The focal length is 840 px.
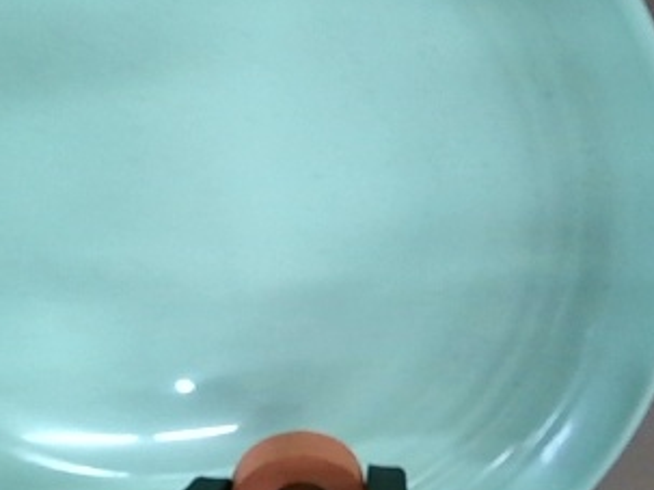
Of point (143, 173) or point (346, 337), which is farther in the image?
point (346, 337)

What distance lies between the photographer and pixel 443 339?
6.88 inches

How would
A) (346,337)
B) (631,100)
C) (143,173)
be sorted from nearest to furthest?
(631,100) < (143,173) < (346,337)

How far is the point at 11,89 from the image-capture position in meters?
0.143

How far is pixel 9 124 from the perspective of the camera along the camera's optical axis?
0.147 m

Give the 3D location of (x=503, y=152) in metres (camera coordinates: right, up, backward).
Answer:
(0.032, 0.017, -0.151)

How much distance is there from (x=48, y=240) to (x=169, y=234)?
0.023 metres

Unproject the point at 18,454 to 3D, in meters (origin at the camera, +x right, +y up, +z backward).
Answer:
(-0.068, -0.046, -0.188)

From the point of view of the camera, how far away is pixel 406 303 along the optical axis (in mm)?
171

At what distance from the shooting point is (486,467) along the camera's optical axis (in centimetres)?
18.3

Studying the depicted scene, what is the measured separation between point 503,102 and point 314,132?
0.034 m

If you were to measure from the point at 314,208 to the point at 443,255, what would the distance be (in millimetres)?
28

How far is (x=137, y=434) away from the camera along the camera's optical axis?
0.187 meters

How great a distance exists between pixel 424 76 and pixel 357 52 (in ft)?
0.041

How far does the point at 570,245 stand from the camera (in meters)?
0.156

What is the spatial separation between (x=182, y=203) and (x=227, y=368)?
4.0cm

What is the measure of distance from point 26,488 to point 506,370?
0.364 ft

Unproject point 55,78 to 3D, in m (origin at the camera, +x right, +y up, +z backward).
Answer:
(-0.046, 0.028, -0.143)

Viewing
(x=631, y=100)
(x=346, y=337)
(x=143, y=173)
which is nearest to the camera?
(x=631, y=100)

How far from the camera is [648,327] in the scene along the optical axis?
150 millimetres

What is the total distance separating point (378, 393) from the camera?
0.598 ft

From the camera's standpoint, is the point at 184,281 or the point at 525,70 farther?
the point at 184,281

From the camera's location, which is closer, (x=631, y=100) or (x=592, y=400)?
(x=631, y=100)
